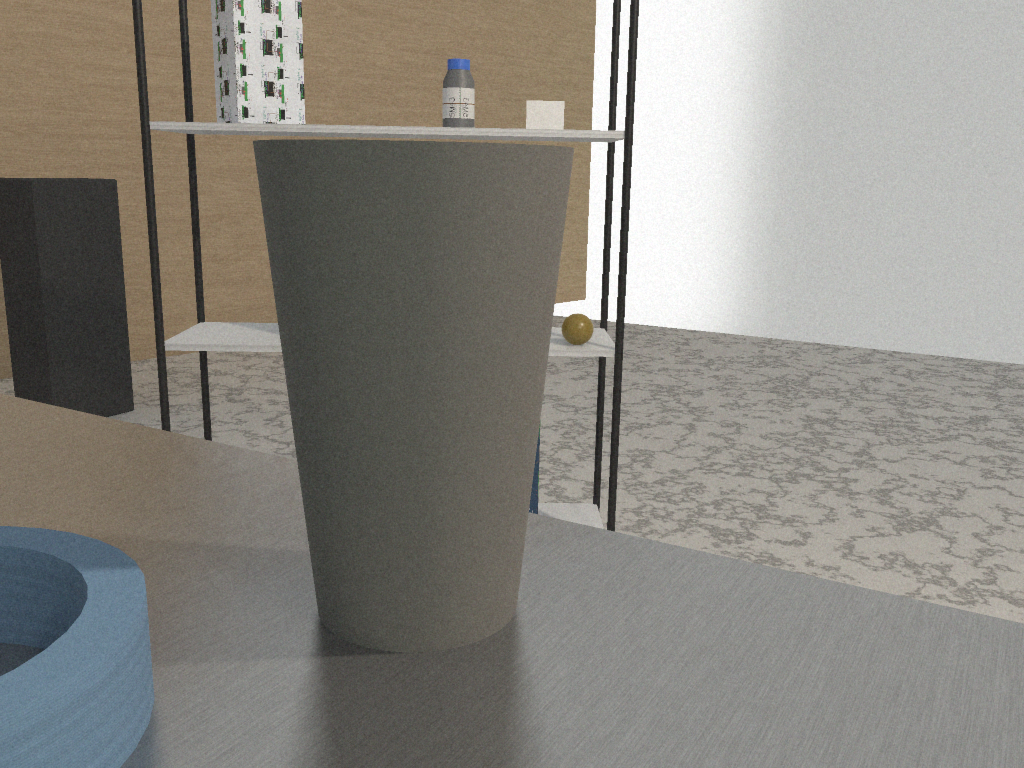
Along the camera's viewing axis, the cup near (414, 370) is 7.5 inches out.
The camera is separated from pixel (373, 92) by 174.2 inches.
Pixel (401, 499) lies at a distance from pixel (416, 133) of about 39.9 inches.
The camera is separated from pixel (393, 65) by 176.4 inches.
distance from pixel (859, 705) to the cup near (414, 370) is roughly 4.6 inches
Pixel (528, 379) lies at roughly 8.1 inches from the camera.
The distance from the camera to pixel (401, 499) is 7.8 inches.
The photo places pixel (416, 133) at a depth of 45.3 inches.
